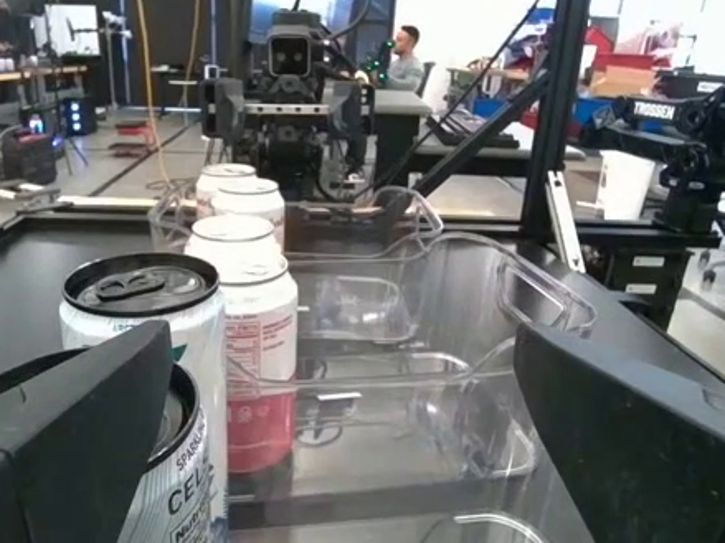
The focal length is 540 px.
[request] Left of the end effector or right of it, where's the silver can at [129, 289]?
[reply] left
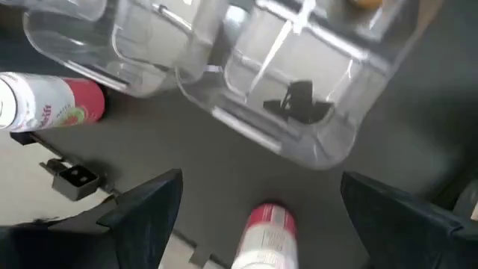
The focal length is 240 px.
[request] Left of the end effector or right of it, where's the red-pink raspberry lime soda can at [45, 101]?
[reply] left
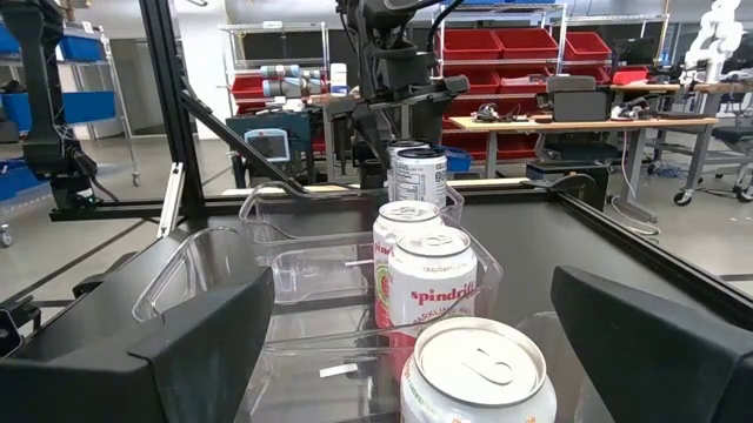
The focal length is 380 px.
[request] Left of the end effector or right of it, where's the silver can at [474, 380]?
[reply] right
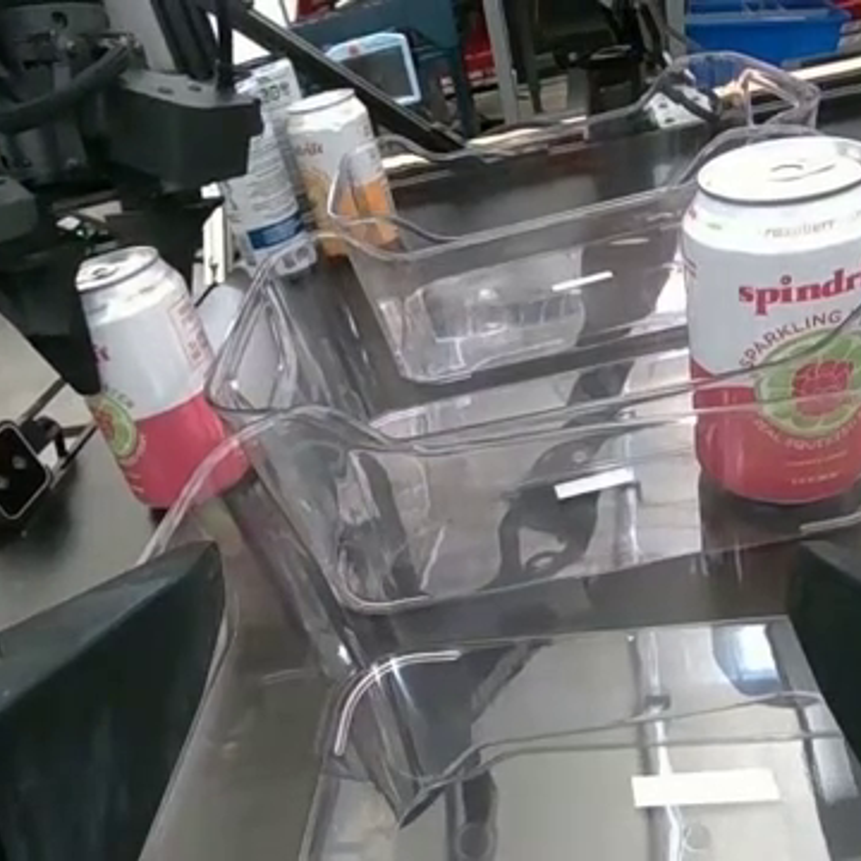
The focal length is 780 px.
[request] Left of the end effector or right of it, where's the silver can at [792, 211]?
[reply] right
